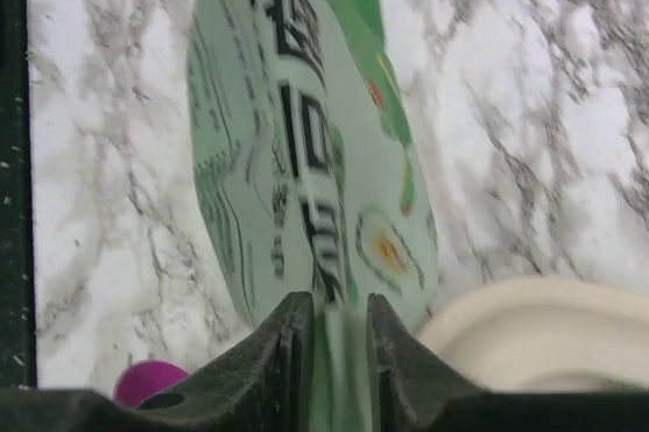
The green litter bag located at (x=311, y=190) is located 4.1 centimeters from the end effector's fingertips.
In this image, the depth of the magenta scoop located at (x=149, y=376) is roughly 25.4 centimeters.
To reach the magenta scoop located at (x=149, y=376), the hand has to go left.
